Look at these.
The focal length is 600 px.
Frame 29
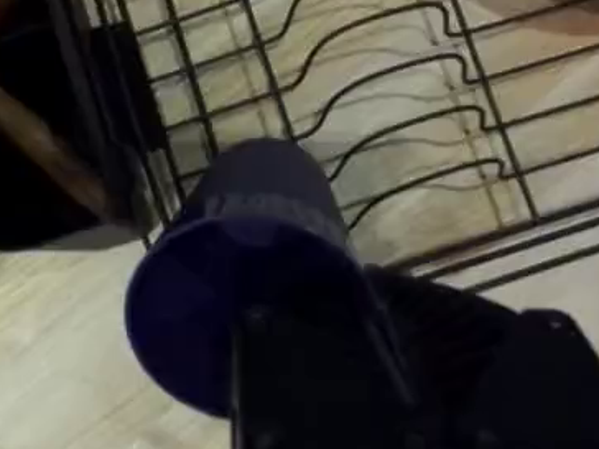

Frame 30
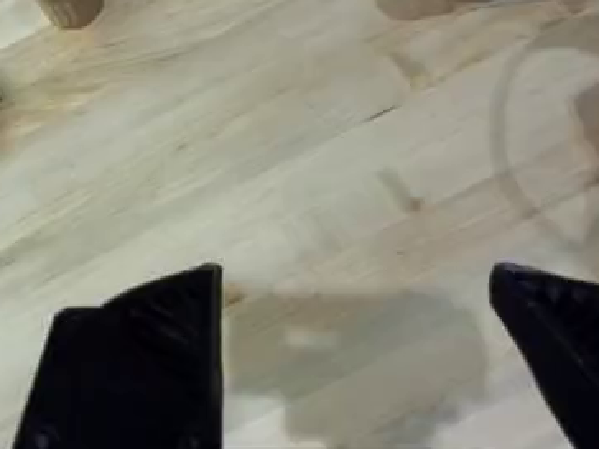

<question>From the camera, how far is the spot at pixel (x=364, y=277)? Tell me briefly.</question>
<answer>50.4 centimeters.</answer>
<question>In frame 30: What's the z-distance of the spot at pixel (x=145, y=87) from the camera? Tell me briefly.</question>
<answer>The spot at pixel (x=145, y=87) sits about 54.0 centimeters away.</answer>
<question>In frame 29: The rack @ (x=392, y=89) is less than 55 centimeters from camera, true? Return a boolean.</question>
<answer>true</answer>
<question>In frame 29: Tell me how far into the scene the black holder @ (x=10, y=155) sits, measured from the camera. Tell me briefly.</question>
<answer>Approximately 23.1 centimeters.</answer>
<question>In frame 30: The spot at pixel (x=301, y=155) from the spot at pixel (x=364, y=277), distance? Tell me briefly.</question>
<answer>Just about 11.7 centimeters.</answer>
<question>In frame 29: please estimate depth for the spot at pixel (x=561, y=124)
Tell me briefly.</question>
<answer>36.3 centimeters.</answer>
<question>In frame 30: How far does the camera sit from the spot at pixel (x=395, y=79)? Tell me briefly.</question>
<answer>It's 54.1 centimeters away.</answer>
